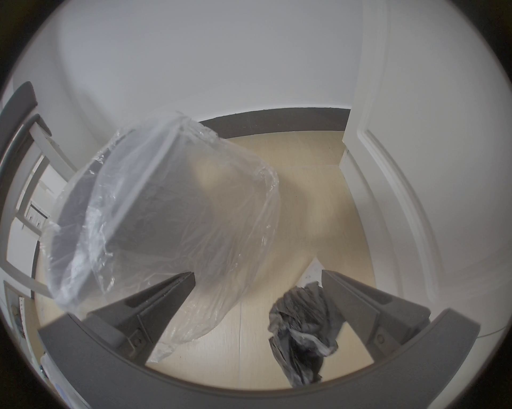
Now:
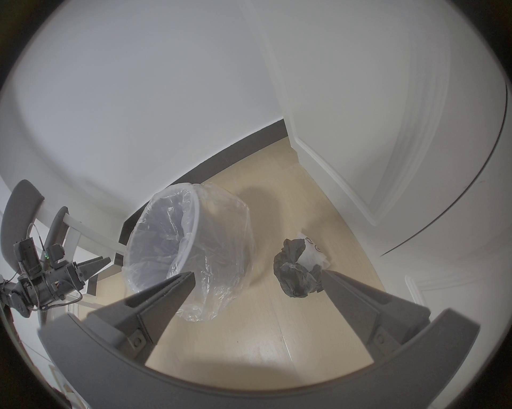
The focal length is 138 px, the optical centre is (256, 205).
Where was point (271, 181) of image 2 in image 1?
[297, 173]
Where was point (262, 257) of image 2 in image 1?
[251, 269]
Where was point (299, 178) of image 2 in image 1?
[333, 183]
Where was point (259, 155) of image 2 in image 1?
[291, 136]
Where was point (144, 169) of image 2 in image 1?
[150, 101]
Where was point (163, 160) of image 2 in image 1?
[175, 97]
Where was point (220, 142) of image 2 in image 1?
[253, 101]
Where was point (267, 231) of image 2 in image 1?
[270, 237]
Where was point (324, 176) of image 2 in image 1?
[383, 198]
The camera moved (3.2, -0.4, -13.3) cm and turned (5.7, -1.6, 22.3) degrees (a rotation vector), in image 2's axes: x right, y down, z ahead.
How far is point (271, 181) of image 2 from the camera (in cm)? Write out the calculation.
Same point in image 1: (297, 173)
Lens distortion: small
Corrected for the turn = (297, 173) rotated by (-5.7, 1.6, -22.3) degrees = (288, 173)
Disparity in x = 288 - 271 = 17 px
Pixels from centre = 288 - 256 = 32 px
Depth = (focal length * move right - pixels from centre * move ahead) / disparity = (138 * 3.2 - 32 * (-13.3)) / 17 = (441.6 - (-425.6)) / 17 = 867.2 / 17 = 51.0 cm
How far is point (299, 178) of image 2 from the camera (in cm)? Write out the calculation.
Same point in image 1: (333, 183)
Lens distortion: too large to triangulate
Estimated depth: about 46.4 cm
